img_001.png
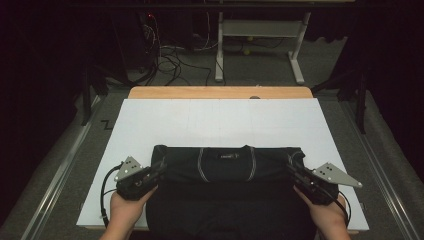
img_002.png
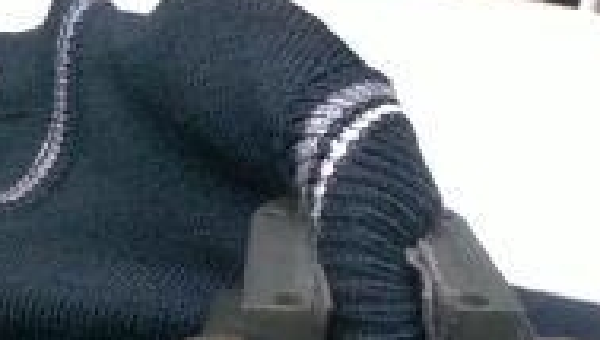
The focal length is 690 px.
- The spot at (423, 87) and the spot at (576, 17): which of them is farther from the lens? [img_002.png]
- The spot at (576, 17).
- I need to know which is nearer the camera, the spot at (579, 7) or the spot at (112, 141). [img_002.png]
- The spot at (112, 141).
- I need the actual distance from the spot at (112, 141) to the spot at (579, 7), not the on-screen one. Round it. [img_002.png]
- About 164 cm.
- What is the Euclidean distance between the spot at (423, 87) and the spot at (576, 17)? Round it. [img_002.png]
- About 19 cm.
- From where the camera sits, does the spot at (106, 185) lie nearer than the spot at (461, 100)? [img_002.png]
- Yes.
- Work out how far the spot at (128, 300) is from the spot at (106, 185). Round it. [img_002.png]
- About 4 cm.
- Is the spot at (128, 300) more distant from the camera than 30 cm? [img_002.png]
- No.
